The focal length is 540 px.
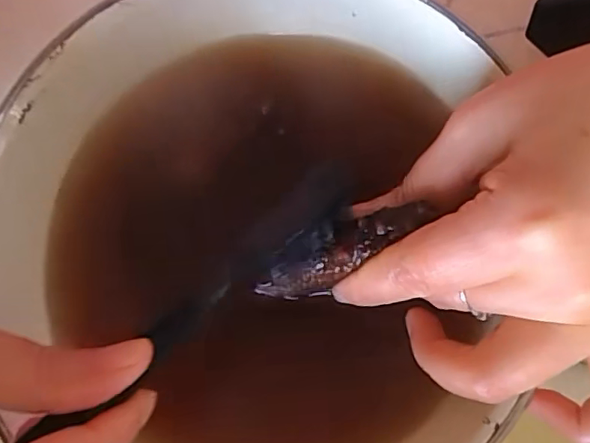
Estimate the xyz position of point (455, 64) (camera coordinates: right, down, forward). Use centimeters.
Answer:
(6.1, -5.9, 20.3)

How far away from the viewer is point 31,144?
212 mm

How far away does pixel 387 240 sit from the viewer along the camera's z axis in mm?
177

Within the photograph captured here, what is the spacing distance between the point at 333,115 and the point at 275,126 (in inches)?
1.02

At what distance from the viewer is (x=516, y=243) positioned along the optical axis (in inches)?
5.39

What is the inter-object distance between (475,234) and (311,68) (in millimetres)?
126

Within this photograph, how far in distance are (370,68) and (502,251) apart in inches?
4.91

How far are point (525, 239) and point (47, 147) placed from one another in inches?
6.97

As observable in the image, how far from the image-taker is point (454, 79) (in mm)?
206

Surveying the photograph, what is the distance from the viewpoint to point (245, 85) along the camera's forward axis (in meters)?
0.240

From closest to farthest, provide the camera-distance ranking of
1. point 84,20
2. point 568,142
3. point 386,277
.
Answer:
point 568,142, point 386,277, point 84,20

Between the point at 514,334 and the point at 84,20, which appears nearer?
the point at 514,334

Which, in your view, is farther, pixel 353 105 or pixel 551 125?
pixel 353 105

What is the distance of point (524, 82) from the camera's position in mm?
160

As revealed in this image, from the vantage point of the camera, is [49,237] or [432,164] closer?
[432,164]

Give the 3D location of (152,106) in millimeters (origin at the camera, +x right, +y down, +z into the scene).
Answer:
(-59, -48, 235)

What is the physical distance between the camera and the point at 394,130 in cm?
23.8

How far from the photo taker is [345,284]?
0.625 feet

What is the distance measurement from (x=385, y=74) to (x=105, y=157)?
124 millimetres

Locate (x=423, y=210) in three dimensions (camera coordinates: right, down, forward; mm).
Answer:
(41, -4, 171)

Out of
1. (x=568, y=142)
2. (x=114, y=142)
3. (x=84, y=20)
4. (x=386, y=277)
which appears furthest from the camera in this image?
(x=114, y=142)

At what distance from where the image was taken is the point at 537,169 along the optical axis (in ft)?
0.458

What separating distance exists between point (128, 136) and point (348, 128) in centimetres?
9.4
